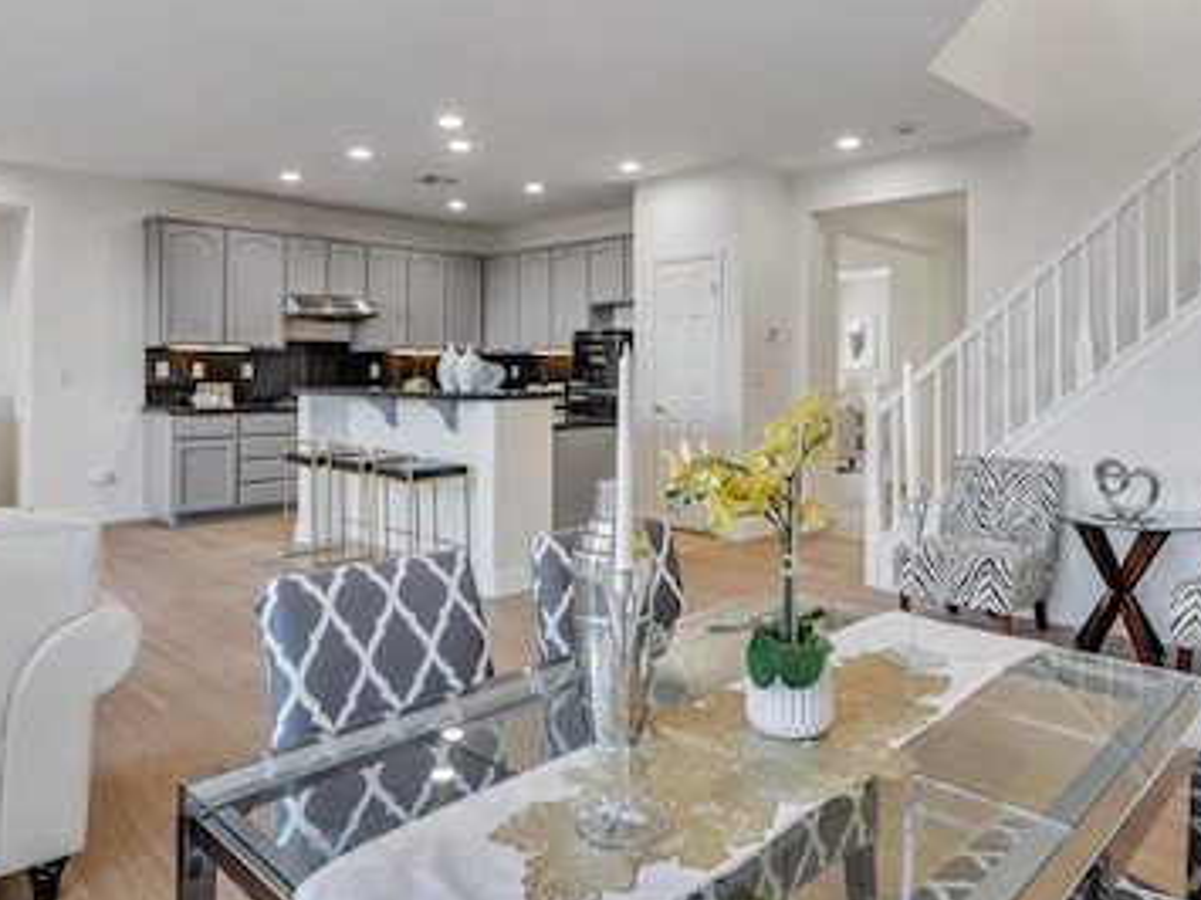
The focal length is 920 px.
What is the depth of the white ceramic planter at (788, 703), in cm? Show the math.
Endpoints: (744, 705), (834, 705)
True size ~ 13.3 cm
Size in the image = 834 - 744 = 90 px
Distance from the camera = focal length * true size / size in the image = 920 * 13.3 / 90 = 136.0 cm
